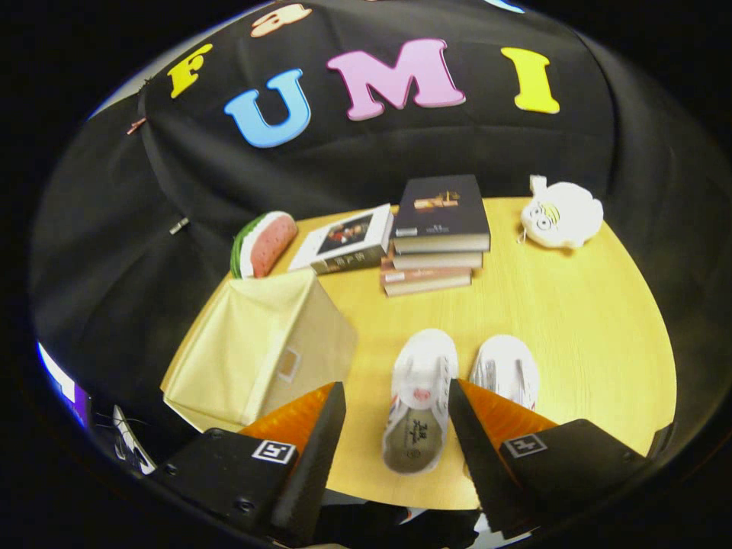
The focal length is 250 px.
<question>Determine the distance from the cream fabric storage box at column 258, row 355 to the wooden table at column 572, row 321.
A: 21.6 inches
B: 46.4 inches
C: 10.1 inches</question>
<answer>A: 21.6 inches</answer>
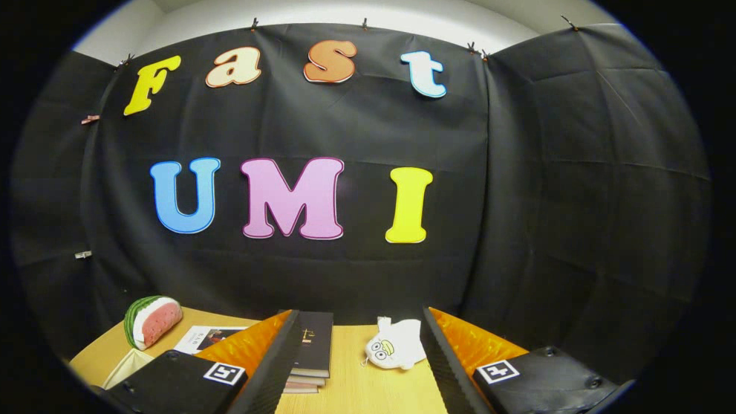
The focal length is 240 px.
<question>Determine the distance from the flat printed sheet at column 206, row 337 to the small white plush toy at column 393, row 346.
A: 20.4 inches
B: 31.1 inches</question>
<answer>A: 20.4 inches</answer>
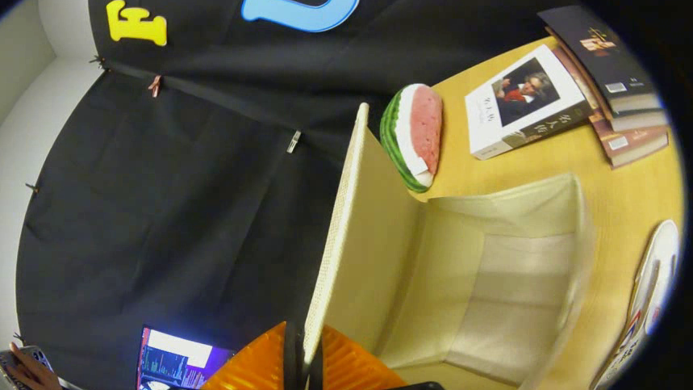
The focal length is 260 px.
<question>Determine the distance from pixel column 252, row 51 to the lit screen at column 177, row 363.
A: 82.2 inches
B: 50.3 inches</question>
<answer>B: 50.3 inches</answer>
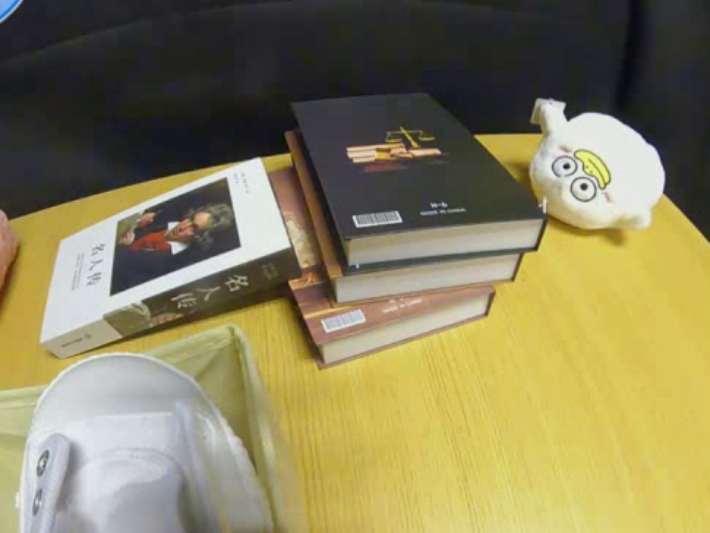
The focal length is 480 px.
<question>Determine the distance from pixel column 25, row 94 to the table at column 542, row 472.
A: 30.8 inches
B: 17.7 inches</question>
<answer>A: 30.8 inches</answer>
